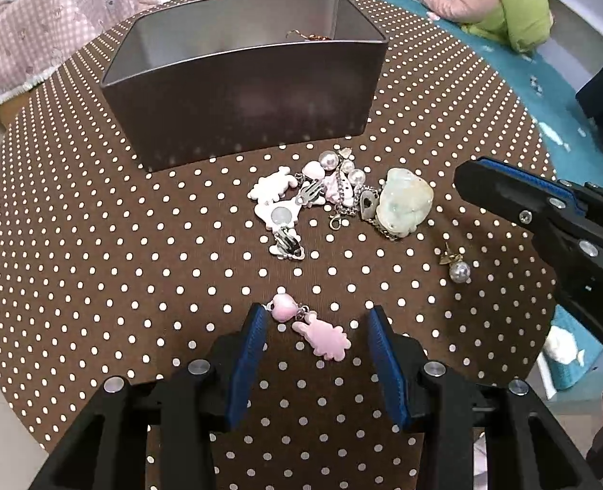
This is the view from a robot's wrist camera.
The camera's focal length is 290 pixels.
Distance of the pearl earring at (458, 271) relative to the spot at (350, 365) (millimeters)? 74 millimetres
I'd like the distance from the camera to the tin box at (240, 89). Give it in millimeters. 127 millimetres
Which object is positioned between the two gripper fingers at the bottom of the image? A small pink charm with a bead
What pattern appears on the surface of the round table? White polka dots
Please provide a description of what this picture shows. A black gripper with blue inner pads is positioned around a small pink charm on a brown, dotted round table, with other trinkets and an open dark metal box nearby.
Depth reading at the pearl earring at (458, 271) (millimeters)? 138 millimetres
